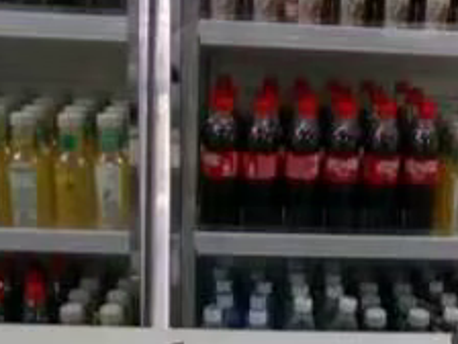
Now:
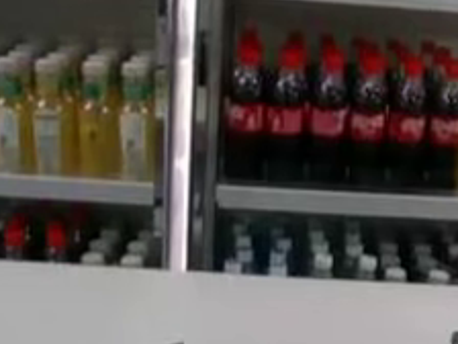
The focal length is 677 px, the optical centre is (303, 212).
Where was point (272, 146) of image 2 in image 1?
[248, 191]
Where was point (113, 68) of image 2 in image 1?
[88, 119]
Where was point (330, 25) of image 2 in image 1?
[303, 70]
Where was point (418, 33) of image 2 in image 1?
[390, 75]
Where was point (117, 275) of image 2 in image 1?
[85, 336]
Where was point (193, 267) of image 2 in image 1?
[173, 314]
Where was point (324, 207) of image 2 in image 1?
[302, 250]
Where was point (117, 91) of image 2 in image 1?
[92, 141]
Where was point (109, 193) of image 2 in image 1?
[86, 243]
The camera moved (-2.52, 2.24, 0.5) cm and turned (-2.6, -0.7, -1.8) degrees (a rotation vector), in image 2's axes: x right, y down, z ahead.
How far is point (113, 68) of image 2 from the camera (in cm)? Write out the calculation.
Match in image 1: (88, 119)
Lens distortion: small
With the camera's turn undone = (88, 119) rotated by (2.6, 0.7, 1.8) degrees = (99, 81)
Parallax in x = 99 - 113 = -14 px
Pixels from centre = 99 - 303 = -204 px
Depth = (focal length * move right - pixels from centre * move ahead) / parallax = (677 * (-2.52) - (-204) * 0.5) / (-14) = (-1706.04 - (-102)) / (-14) = -1604.04 / (-14) = 114.6 cm
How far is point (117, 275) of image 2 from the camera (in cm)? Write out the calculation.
Match in image 1: (85, 336)
Lens distortion: small
With the camera's turn undone = (85, 336) rotated by (2.6, 0.7, 1.8) degrees = (92, 297)
Parallax in x = 92 - 117 = -25 px
Pixels from centre = 92 - 303 = -211 px
Depth = (focal length * move right - pixels from centre * move ahead) / parallax = (677 * (-2.52) - (-211) * 0.5) / (-25) = (-1706.04 - (-105.5)) / (-25) = -1600.54 / (-25) = 64.0 cm
